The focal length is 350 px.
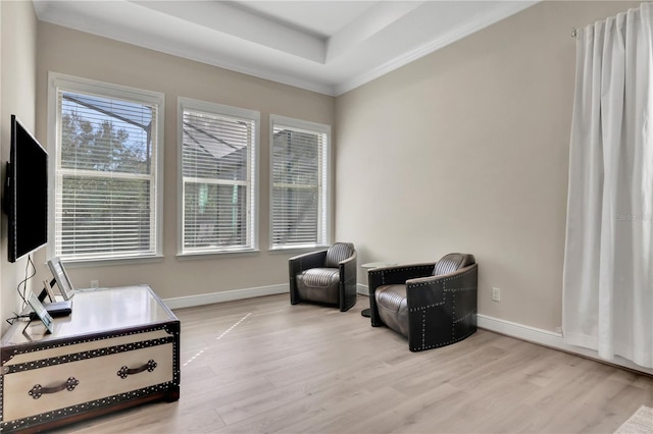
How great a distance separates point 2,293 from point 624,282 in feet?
13.0

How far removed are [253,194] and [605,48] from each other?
3763 millimetres

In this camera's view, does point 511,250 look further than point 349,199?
No

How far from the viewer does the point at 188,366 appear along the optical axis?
8.29 ft

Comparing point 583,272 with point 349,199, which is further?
point 349,199

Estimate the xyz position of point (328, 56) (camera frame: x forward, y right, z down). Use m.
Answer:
(4.41, 0.02, -2.04)

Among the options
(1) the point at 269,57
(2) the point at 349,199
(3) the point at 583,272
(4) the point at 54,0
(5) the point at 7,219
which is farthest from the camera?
(2) the point at 349,199

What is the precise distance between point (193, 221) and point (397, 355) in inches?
111

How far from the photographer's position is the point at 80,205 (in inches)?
138

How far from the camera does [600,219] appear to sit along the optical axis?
2.56 m

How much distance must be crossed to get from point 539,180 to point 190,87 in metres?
3.83

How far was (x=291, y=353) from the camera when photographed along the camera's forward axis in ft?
9.15

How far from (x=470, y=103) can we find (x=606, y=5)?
3.94 feet

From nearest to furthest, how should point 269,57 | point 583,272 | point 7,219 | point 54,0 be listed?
point 7,219 → point 583,272 → point 54,0 → point 269,57

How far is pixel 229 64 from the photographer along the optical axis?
4352 millimetres

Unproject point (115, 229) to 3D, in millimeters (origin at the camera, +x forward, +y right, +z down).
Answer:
(3699, -2243, 136)

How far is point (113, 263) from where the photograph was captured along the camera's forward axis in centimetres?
365

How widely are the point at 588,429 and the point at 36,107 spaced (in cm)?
481

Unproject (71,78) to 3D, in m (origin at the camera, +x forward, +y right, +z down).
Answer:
(3.44, -2.52, -1.37)

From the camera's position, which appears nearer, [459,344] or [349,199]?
[459,344]

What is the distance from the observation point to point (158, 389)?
2.02 meters

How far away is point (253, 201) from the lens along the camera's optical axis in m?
4.61

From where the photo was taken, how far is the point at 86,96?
140 inches
